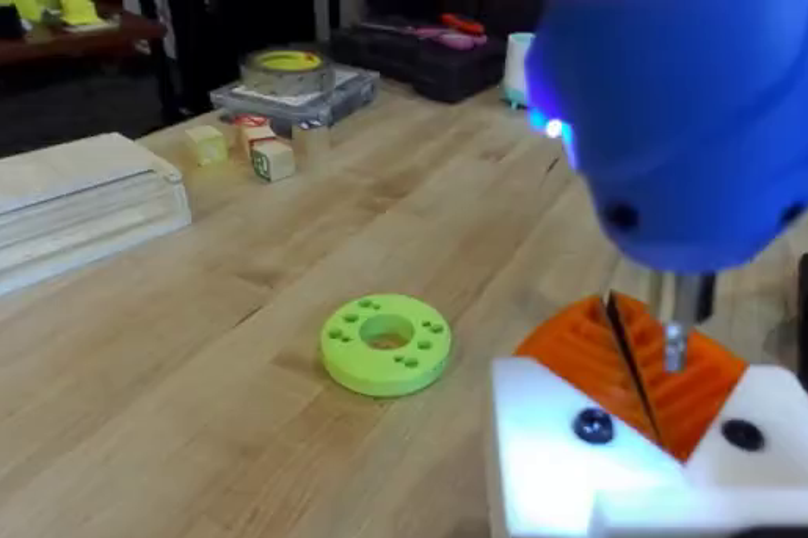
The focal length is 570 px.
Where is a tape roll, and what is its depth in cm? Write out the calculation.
Pixel: (280, 71)
Endpoints: (242, 72), (333, 72)
Size in the image = 333 - 242 = 91 px
Physical size: about 10.7 cm
Depth = focal length * physical size / size in the image = 570 * 10.7 / 91 = 67.0 cm
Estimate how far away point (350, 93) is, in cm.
73.6
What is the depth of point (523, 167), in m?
0.67
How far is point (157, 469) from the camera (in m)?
0.32
